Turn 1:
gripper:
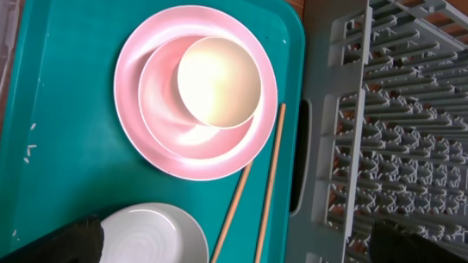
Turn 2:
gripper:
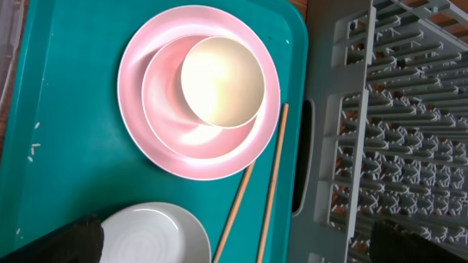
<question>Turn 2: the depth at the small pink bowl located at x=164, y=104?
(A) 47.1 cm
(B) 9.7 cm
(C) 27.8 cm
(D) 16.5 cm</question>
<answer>C</answer>
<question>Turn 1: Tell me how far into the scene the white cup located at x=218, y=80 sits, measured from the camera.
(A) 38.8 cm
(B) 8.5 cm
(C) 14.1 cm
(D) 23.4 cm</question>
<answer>D</answer>
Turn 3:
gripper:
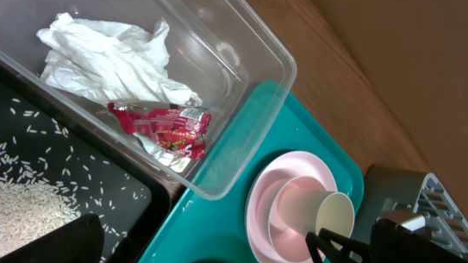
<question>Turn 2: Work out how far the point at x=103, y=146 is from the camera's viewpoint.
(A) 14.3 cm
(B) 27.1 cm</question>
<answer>B</answer>
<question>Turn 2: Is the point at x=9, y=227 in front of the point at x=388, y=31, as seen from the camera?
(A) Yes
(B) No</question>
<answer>A</answer>
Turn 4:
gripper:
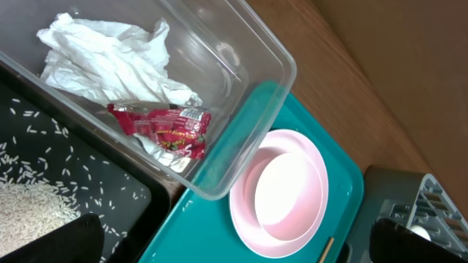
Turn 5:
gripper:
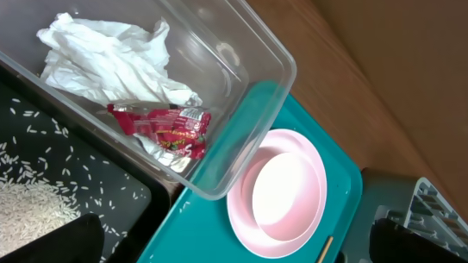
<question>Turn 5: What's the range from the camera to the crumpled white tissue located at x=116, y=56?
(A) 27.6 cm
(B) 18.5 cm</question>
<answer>A</answer>
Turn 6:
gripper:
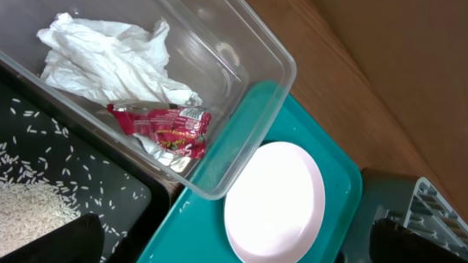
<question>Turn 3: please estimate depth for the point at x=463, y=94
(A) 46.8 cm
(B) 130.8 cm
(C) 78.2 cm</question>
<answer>A</answer>
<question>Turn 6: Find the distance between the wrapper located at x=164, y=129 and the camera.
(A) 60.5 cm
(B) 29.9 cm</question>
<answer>B</answer>
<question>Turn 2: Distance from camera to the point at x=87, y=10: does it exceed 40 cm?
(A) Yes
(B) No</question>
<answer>B</answer>
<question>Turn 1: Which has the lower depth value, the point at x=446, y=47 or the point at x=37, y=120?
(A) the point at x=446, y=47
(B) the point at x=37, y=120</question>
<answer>B</answer>
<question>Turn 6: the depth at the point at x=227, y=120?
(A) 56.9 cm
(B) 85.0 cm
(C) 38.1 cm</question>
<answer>C</answer>
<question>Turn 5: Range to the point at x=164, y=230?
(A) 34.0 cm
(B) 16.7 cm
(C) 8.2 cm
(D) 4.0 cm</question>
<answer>A</answer>
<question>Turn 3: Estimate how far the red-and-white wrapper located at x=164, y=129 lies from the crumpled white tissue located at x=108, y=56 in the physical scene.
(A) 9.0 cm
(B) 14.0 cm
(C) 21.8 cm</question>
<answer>A</answer>
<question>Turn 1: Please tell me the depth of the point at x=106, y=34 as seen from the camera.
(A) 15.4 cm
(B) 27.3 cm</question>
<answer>B</answer>
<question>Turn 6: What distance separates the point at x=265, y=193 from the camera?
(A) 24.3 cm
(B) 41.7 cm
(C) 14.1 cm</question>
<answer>B</answer>
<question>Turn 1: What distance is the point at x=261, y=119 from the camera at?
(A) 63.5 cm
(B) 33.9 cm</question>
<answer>B</answer>
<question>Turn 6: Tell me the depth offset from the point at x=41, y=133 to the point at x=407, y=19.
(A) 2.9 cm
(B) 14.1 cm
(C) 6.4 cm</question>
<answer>B</answer>
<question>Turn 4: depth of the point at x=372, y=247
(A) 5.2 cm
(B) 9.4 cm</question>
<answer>B</answer>
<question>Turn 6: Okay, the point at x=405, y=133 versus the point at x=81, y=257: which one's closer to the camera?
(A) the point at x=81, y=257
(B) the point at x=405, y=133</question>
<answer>A</answer>
